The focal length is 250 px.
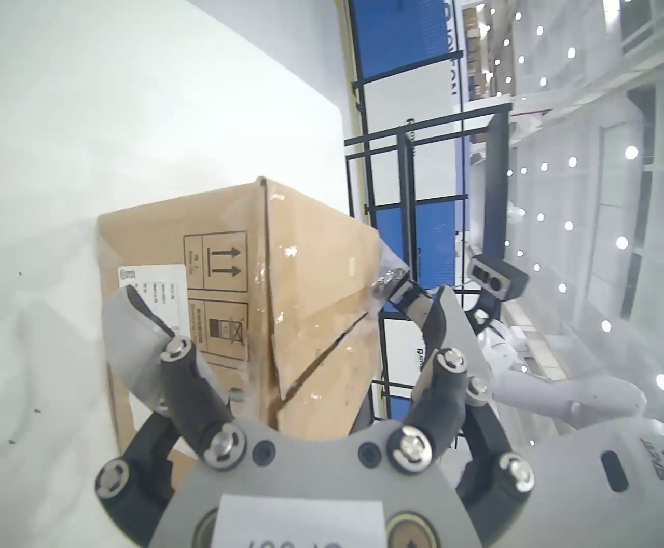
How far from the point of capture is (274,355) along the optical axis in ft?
0.40

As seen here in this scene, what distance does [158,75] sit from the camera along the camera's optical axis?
0.23 meters

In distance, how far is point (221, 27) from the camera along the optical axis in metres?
0.30

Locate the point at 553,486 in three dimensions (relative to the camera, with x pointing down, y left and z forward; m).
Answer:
(0.319, -0.363, 0.336)

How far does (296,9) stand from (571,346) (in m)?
6.67

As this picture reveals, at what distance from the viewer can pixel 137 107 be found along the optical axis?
0.21m

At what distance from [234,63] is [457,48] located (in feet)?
10.38

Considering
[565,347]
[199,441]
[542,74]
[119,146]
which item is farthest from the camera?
[565,347]

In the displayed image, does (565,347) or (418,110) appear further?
(565,347)

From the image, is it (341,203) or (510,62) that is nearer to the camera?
(341,203)

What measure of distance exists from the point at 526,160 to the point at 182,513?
20.684ft

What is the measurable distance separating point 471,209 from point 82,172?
349.0cm

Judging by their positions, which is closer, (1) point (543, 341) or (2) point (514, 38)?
(2) point (514, 38)

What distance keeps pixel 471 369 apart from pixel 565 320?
677.1 centimetres

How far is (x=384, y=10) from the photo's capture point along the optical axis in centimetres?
242.3

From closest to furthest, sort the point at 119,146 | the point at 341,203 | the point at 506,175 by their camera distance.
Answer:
the point at 119,146, the point at 341,203, the point at 506,175

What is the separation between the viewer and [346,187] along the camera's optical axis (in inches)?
29.05

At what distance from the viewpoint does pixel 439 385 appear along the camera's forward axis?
2.92 inches

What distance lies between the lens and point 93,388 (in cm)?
18.6

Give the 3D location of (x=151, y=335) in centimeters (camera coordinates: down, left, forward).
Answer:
(1.9, 5.5, 8.1)

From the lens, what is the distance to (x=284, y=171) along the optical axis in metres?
0.44

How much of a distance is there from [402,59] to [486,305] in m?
3.27

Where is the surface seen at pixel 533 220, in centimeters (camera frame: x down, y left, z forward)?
(-111.7, -414.6, 456.1)
